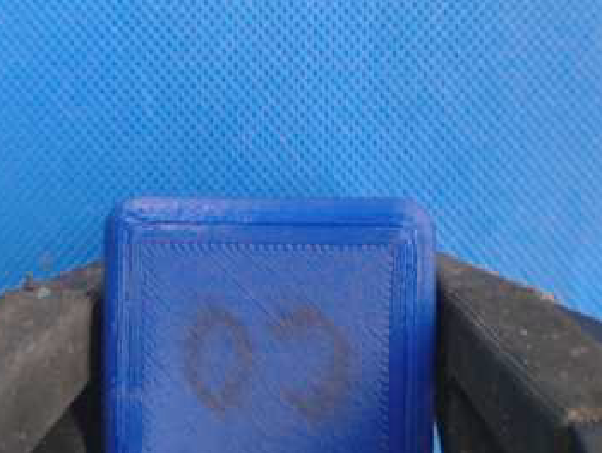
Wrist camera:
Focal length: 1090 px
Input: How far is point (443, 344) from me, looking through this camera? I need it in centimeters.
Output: 14.2 centimeters.
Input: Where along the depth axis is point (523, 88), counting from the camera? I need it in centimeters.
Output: 18.4 centimeters.
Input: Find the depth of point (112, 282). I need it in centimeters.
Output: 13.5 centimeters.
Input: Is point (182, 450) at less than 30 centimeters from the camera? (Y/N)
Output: Y.
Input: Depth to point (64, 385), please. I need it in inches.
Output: 5.1 inches.
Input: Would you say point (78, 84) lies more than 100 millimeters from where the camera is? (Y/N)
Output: Y.
